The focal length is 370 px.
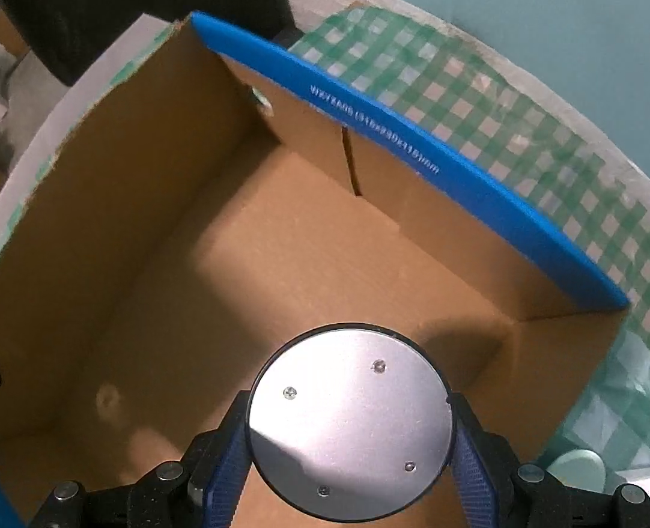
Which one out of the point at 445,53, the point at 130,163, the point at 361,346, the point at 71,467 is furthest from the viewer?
the point at 445,53

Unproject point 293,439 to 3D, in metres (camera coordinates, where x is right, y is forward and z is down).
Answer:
(-0.009, 0.094, 0.048)

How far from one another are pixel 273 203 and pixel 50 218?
13.7cm

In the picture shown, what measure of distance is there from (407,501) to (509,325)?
0.473ft

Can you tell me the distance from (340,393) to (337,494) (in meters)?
0.030

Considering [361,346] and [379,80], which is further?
[379,80]

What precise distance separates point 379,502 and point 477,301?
146mm

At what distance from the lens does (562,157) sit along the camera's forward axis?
1.725 ft

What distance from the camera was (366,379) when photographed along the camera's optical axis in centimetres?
9.7

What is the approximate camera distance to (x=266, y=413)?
0.316 ft

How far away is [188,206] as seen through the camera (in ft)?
0.800

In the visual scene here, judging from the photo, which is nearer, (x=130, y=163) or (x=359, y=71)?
(x=130, y=163)

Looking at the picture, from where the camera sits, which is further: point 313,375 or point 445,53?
point 445,53

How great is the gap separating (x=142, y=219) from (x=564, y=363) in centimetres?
24.0

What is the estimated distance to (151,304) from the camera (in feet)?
0.769

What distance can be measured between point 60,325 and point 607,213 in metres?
0.740

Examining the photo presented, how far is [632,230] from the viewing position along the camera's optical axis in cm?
49.0

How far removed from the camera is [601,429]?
174 millimetres

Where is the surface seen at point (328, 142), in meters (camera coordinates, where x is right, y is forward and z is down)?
(0.001, 0.180, -0.061)

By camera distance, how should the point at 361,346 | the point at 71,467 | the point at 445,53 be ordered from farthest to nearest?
the point at 445,53, the point at 71,467, the point at 361,346

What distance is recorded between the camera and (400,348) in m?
0.099

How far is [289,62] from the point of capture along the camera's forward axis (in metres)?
0.130

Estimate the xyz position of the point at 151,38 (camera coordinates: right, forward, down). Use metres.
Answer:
(-0.179, 0.297, -0.234)
